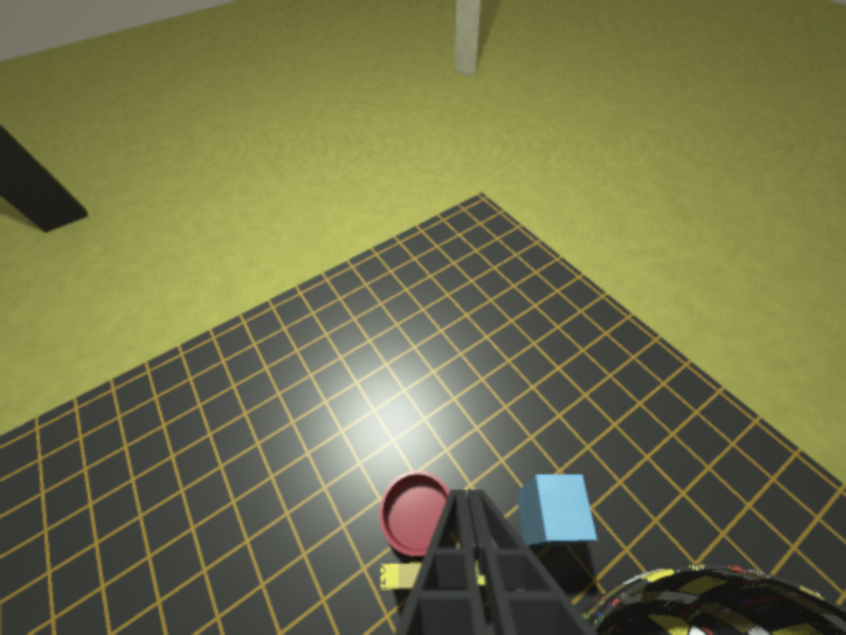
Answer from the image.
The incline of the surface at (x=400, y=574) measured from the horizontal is 1°.
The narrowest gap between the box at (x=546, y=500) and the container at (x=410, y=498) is 2.4 inches.
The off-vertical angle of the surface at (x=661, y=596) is 31°.
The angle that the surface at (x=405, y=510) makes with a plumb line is 90°.
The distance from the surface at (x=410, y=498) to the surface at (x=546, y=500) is 5.4 inches.
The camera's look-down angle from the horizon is 56°.
